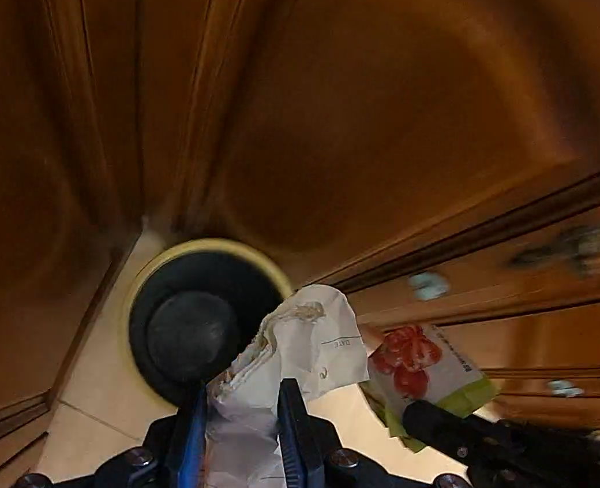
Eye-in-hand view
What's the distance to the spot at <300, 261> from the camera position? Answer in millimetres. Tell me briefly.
The camera is 475 millimetres from the spot at <300, 261>.
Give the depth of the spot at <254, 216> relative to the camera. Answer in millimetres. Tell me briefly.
Around 420 millimetres.
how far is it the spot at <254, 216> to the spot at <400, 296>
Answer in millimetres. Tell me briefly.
~201 millimetres
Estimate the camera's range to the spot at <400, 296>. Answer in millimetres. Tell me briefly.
The depth is 422 millimetres.
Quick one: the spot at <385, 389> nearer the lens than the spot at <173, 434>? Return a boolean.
False
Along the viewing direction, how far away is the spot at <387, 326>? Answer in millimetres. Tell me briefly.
609 millimetres or so.
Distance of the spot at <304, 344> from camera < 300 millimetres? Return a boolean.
True
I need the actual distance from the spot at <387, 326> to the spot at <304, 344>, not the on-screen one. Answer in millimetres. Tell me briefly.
They're about 518 millimetres apart.
